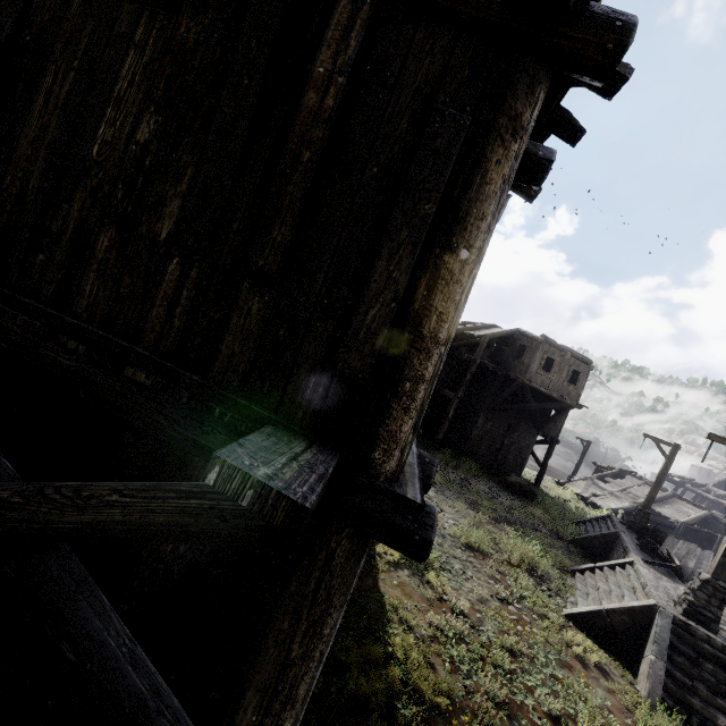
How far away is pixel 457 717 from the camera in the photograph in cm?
559

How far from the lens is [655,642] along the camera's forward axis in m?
8.55

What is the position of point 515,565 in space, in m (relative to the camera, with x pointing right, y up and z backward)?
(5.00, -6.64, -11.91)

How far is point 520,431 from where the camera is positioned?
25.7m

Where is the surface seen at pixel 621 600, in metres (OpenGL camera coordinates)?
(7.28, -6.71, -10.24)

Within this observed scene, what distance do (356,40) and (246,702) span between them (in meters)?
3.81

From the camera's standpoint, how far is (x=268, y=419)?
212 centimetres

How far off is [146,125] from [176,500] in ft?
7.58

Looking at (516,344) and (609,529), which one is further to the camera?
(516,344)

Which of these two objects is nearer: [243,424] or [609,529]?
[243,424]

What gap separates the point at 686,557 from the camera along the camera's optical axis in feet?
46.3

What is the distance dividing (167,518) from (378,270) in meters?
1.91

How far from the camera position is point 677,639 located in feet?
28.9

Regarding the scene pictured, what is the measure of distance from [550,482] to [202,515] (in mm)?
36003

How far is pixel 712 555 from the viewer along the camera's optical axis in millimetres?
14234

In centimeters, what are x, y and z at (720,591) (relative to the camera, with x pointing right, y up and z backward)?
(902, -576, -915)

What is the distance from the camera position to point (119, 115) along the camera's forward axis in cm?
225

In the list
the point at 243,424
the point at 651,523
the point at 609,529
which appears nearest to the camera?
the point at 243,424

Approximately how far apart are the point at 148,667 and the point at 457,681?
5.96m

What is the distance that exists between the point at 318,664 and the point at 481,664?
656 cm

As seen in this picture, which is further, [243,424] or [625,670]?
[625,670]

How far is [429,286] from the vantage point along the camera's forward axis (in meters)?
2.05

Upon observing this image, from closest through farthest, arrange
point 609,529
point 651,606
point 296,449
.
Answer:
point 296,449 < point 651,606 < point 609,529
